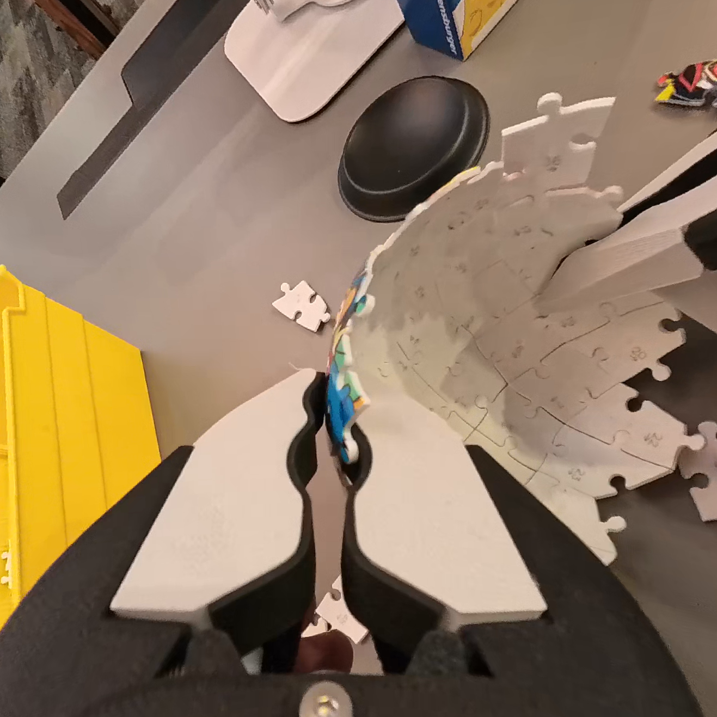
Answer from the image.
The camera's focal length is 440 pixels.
Measured in 3D, the distance from the spot at pixel (705, 573) to the spot at pixel (685, 38) is 9 inches.
The camera's distance to the spot at pixel (705, 573) is greater than its distance to the spot at pixel (395, 525) by 3 inches.
The camera is separated from the spot at pixel (441, 56) by 11 inches.
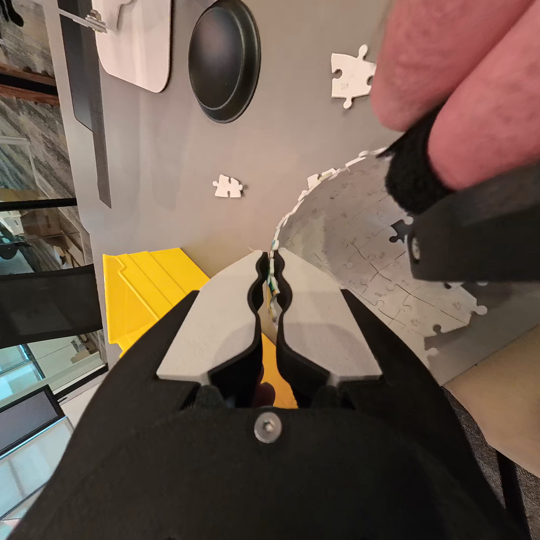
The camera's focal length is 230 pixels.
Measured in 3D, the distance from the spot at pixel (33, 186) to the spot at pixel (204, 145) is 186 inches.
The camera's distance to the spot at pixel (420, 310) is greater than its distance to the spot at pixel (353, 385) by 4 inches.
The camera is separated from the spot at pixel (118, 210) by 18 inches.
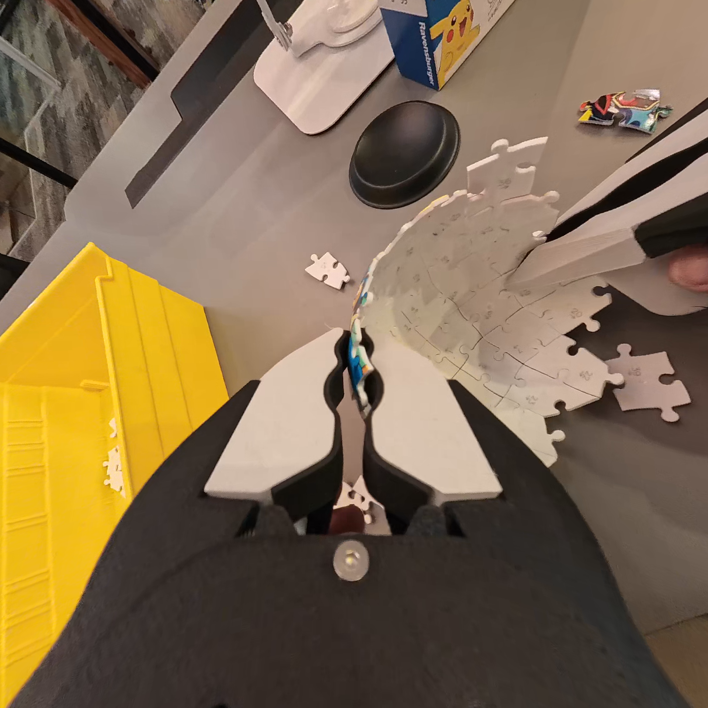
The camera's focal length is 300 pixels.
Measured in 3D, the distance from the spot at pixel (10, 586) to the spot at pixel (319, 462) is 14 inches.
The camera's distance to the spot at pixel (90, 81) is greater than its distance to the spot at pixel (571, 288) by 87 inches.
The camera is separated from the spot at pixel (10, 586) by 9 inches.
